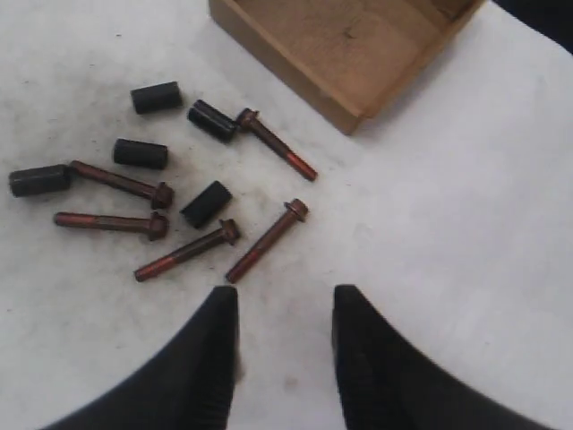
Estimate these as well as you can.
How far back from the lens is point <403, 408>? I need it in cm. 6.4 centimetres
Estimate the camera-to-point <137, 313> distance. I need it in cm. 29.6 centimetres
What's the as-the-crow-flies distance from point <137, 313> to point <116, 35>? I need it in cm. 20.9 centimetres
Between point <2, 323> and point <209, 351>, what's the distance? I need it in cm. 27.2 centimetres
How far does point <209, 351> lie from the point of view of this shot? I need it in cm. 8.2 centimetres
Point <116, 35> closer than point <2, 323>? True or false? false
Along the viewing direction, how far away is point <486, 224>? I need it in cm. 33.8 centimetres
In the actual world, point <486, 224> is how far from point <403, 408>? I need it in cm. 30.5 centimetres
